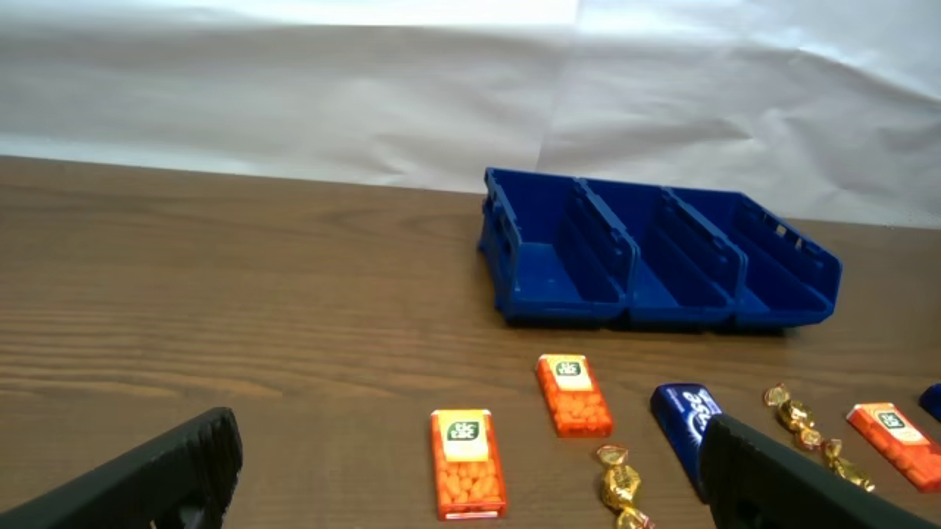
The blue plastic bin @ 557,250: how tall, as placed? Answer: 8.5 centimeters
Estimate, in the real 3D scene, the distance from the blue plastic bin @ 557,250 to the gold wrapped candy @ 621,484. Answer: 27.3 centimeters
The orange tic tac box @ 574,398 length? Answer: 6.4 centimeters
